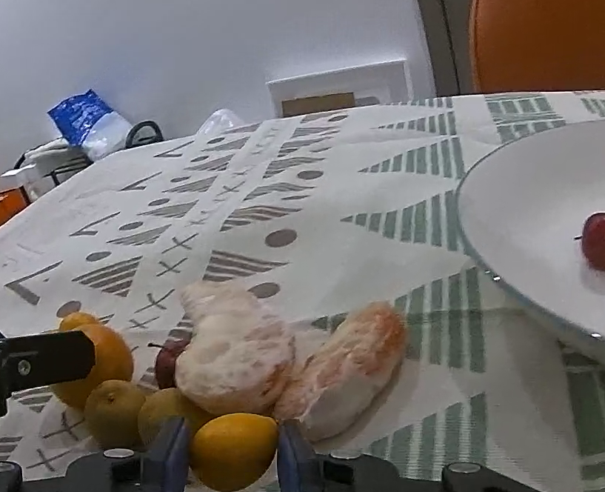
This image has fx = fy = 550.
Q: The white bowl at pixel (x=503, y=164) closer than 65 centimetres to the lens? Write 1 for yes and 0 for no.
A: 1
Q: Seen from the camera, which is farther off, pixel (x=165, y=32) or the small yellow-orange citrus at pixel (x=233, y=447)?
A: pixel (x=165, y=32)
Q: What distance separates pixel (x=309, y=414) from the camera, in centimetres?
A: around 17.8 centimetres
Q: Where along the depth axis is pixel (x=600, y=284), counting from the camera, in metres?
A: around 0.212 metres
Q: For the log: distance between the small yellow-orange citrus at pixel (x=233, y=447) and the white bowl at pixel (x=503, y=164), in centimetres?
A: around 20.6 centimetres
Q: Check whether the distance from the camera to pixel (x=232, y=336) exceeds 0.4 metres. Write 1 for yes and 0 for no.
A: 0
